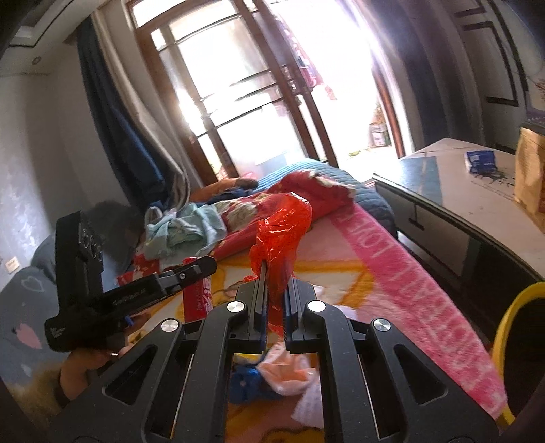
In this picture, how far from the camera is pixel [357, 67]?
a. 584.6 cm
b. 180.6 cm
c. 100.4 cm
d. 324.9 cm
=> b. 180.6 cm
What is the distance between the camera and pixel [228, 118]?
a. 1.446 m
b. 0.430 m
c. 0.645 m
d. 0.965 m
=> a. 1.446 m
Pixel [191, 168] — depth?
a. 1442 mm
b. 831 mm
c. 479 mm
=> a. 1442 mm
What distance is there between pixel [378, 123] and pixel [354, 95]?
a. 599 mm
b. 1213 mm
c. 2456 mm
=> a. 599 mm
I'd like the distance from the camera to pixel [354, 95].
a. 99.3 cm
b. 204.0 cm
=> b. 204.0 cm
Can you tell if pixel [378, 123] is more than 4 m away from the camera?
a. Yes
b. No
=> b. No
